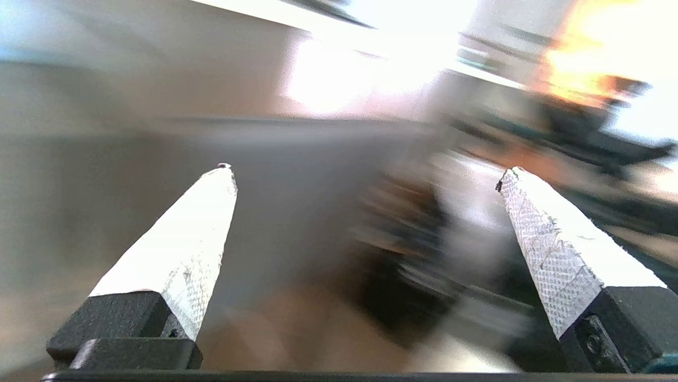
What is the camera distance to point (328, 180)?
500mm

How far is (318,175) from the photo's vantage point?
46.1 centimetres

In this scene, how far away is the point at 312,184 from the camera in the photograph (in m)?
0.465
